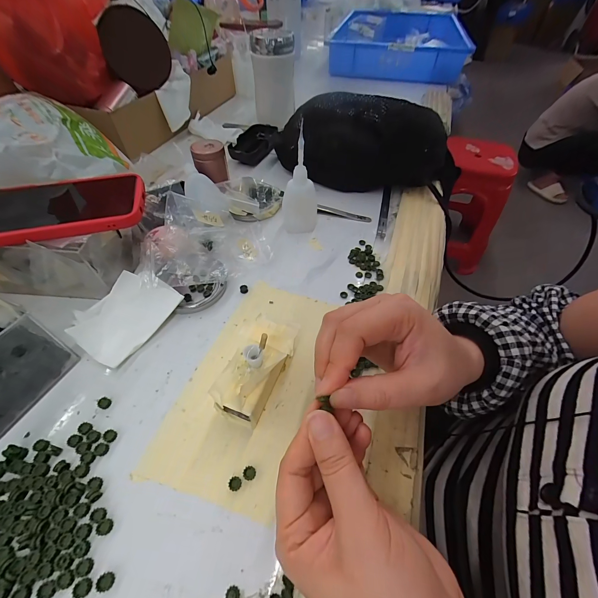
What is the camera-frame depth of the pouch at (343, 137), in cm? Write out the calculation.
Opposite edges: (228, 147), (451, 154)
Physical span parallel to the image plane ≈ 33.7 cm
Span in pixels = sqrt((451 - 228)^2 + (154 - 147)^2) = 223 px
Focal length ≈ 290 px
Depth = focal length * physical span / span in pixels = 290 * 33.7 / 223 = 43.8 cm
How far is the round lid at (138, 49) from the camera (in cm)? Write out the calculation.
Opposite edges: (112, 3), (155, 90)
Physical span parallel to the image plane ≈ 15.0 cm
Span in pixels = sqrt((155 - 112)^2 + (90 - 3)^2) = 97 px
Depth = focal length * physical span / span in pixels = 290 * 15.0 / 97 = 44.8 cm
